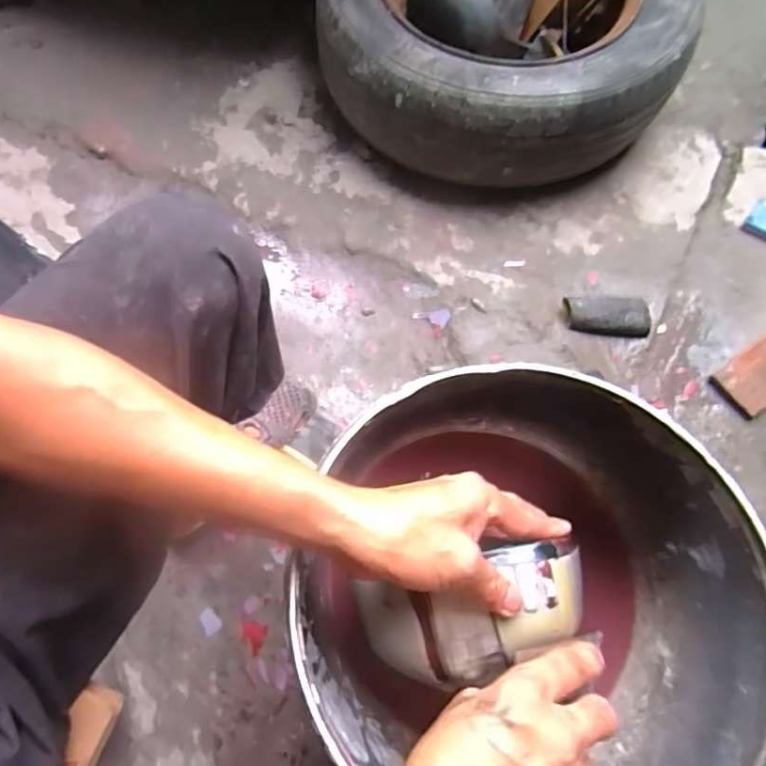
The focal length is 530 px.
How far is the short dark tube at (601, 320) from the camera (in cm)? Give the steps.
Edge pixels: (562, 312), (651, 319)
Actual span ≈ 13.0 cm
Apparent span = √((651 − 562)² + (319 − 312)²) = 89 px
Depth = focal length × actual span / apparent span = 530 × 13.0 / 89 = 77.4 cm
